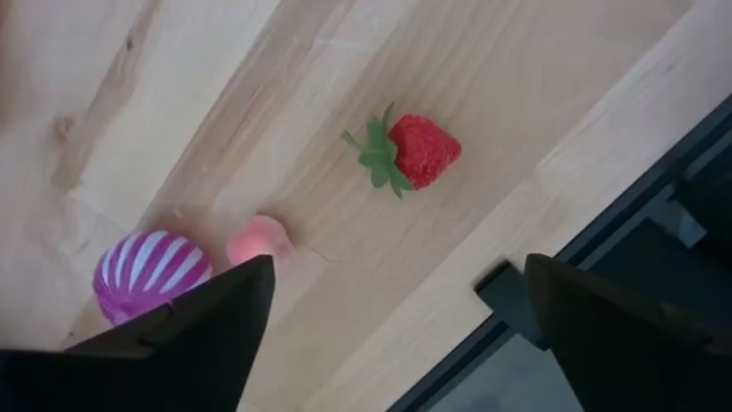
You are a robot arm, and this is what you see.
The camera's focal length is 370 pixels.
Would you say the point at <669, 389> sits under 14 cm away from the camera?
Yes
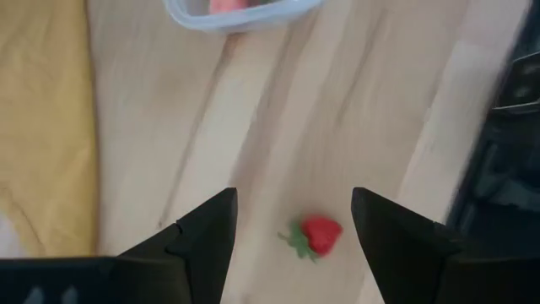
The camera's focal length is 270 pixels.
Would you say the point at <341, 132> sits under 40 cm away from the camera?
Yes
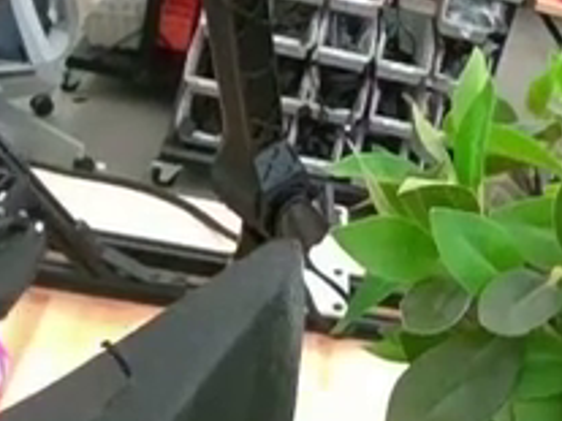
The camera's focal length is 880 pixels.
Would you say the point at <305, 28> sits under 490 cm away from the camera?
Yes
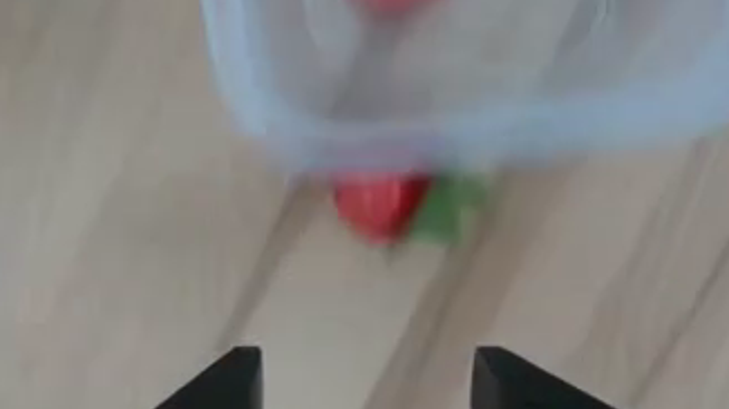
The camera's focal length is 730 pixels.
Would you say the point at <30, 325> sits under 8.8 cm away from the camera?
No
